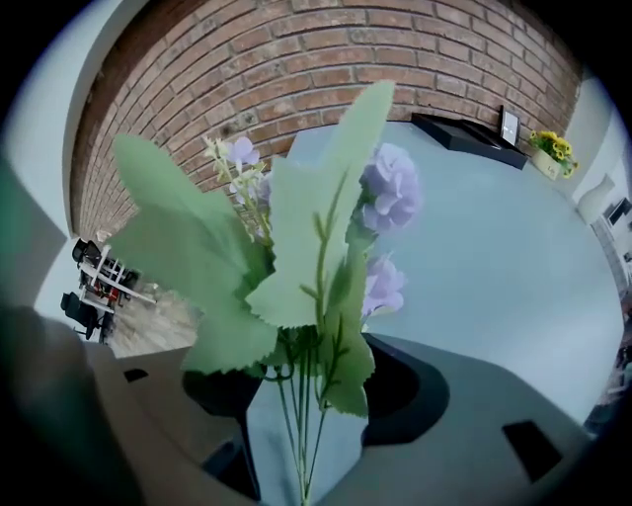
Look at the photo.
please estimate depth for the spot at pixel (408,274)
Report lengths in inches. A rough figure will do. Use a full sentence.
The spot at pixel (408,274) is at a depth of 5 inches.
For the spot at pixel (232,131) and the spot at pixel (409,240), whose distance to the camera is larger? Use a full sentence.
Between the spot at pixel (409,240) and the spot at pixel (232,131), the one that lies farther from the camera is the spot at pixel (232,131).
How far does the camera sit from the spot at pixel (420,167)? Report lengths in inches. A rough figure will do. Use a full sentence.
From where the picture was taken, the spot at pixel (420,167) is about 8 inches away.
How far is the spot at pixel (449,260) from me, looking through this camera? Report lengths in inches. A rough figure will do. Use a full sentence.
From where the picture was taken, the spot at pixel (449,260) is about 5 inches away.
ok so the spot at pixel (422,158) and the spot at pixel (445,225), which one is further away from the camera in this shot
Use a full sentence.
Of the spot at pixel (422,158) and the spot at pixel (445,225), the camera is farther from the spot at pixel (422,158).
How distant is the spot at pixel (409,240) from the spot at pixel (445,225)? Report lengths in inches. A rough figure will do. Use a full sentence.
A straight line from the spot at pixel (445,225) to the spot at pixel (409,240) would be 2 inches long.
